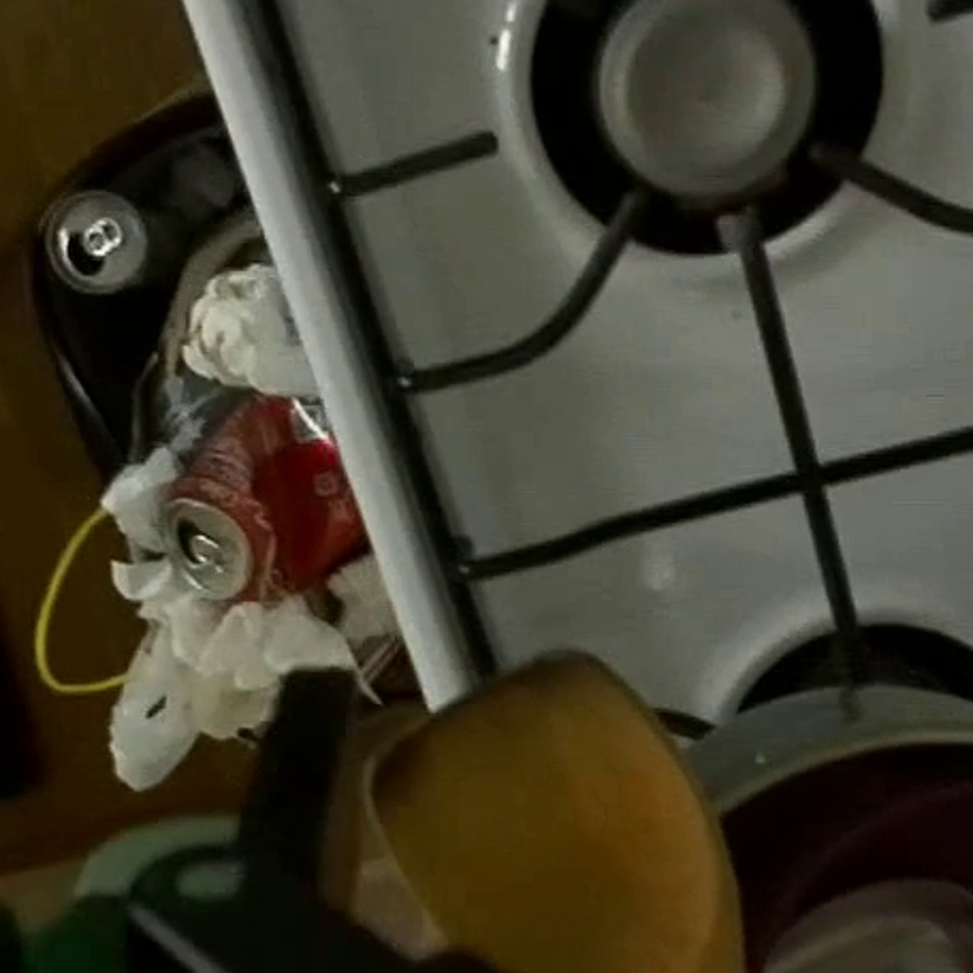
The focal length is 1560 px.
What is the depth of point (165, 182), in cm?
86.0
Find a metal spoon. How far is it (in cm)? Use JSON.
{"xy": [905, 942], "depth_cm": 41.4}
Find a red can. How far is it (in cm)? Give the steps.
Position in the image: (261, 515)
Edge pixels: (225, 418), (287, 595)
Size in the image = sqrt((287 - 225)**2 + (595 - 418)**2) = 188 px
Physical size ~ 9.1 cm
Depth = focal length * physical size / size in the image = 1560 * 9.1 / 188 = 75.5 cm
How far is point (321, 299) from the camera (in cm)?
47.1
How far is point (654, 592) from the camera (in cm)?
50.4
